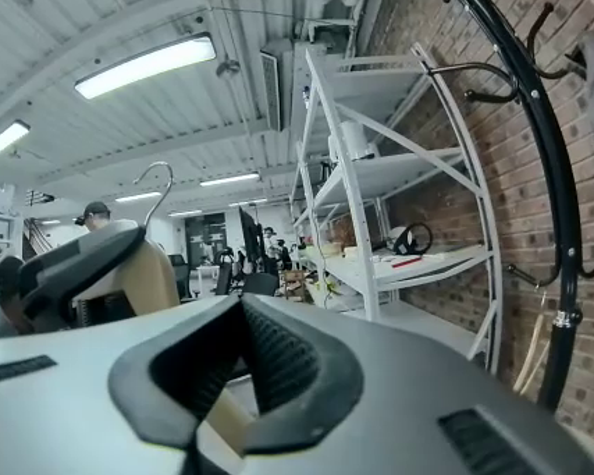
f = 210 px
what is distance of the surface at x=181, y=220 to the camera
Use a full sentence. -> The surface at x=181, y=220 appears at a camera distance of 3.99 meters.
what depth is the surface at x=113, y=197 at
Use a full sentence. -> From the viewpoint of this photo, the surface at x=113, y=197 is 3.23 meters away.
Let me know whether the surface at x=416, y=190 is farther from the camera than 0.8 meters. -> Yes.
In terms of distance from the camera, does the surface at x=181, y=127 exceed the surface at x=381, y=198? -> Yes.
